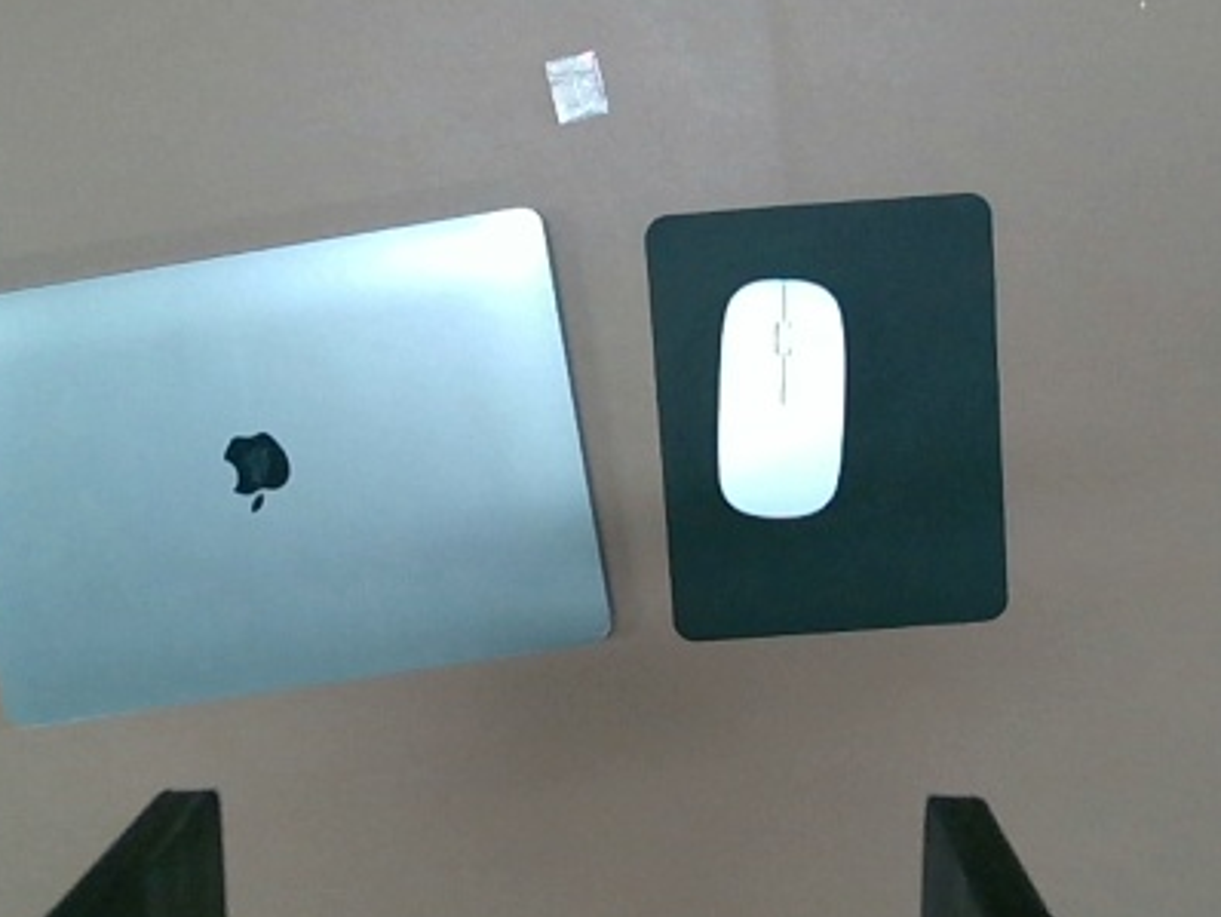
> Tell me which is smaller in real life, the mouse at (x=780, y=369) or the laptop at (x=289, y=467).
the mouse
> To place the small white scrap at (x=575, y=84) at the mouse at (x=780, y=369), would a person move it down or up in the picture?
down
> left or right: which way does the laptop at (x=289, y=467) go to reach the mouse at (x=780, y=369)?
right
> To land on the small white scrap at (x=575, y=84), should the laptop at (x=289, y=467) move up or down on screen?
up
> Which direction, right or left, gets the mouse at (x=780, y=369) over to the small white scrap at (x=575, y=84)?
left
